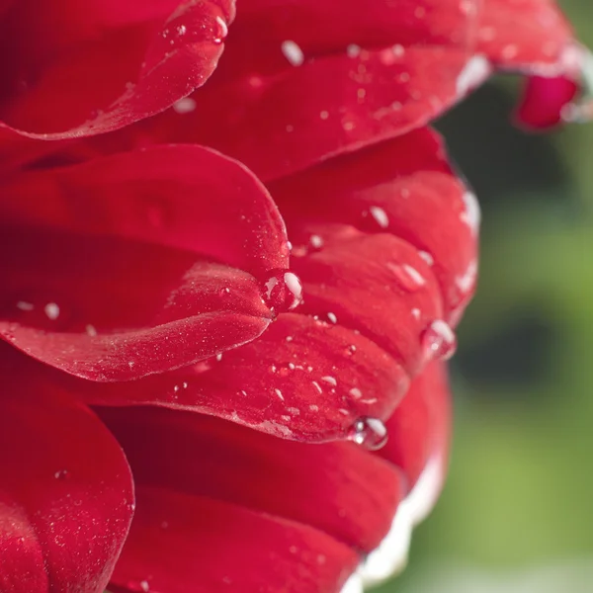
How wide does the overlapping petal at [395, 210] measure? Reply in plain English. Edge to edge, the overlapping petal at [395, 210] spans 0.4 inches.
What distance separates the overlapping petal at [395, 210] from the camera? Reply in plain English. From the viewpoint of this photo, the overlapping petal at [395, 210] is 3.0 inches away.
depth from camera for the small water bead at [283, 292]
Reply in plain English. Judging by eye, the small water bead at [283, 292] is 2.6 inches from the camera.
